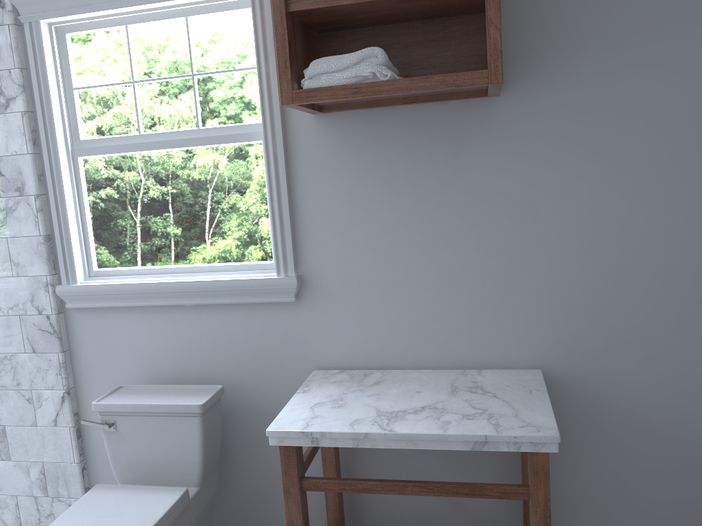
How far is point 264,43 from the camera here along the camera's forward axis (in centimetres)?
214

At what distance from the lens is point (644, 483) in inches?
84.0

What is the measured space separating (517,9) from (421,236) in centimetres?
81

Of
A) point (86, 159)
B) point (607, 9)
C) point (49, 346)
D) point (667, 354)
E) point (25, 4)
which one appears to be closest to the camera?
point (607, 9)

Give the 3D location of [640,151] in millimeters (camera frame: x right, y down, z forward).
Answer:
(936, -360, 1964)

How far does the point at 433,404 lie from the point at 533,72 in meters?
1.12

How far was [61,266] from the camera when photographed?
245cm

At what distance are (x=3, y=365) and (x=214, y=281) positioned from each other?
9.96 ft

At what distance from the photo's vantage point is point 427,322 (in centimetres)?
220

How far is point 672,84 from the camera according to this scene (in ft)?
6.28

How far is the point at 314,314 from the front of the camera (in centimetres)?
229

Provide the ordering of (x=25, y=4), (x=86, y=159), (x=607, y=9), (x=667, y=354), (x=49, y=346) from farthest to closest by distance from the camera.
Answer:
(x=86, y=159) > (x=49, y=346) > (x=25, y=4) > (x=667, y=354) > (x=607, y=9)

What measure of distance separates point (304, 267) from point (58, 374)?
1.16 m

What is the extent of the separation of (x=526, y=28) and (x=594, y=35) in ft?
0.70

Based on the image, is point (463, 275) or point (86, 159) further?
point (86, 159)

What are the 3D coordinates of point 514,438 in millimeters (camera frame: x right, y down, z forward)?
(441, 474, 1639)

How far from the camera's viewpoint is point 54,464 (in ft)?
15.0

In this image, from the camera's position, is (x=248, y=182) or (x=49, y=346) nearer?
(x=49, y=346)

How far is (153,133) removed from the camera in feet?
7.80

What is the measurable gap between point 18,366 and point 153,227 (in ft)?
32.5

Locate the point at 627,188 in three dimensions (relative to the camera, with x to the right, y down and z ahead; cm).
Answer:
(91, -25, 199)

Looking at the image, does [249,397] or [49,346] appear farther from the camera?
[49,346]

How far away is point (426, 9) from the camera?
1.89 metres
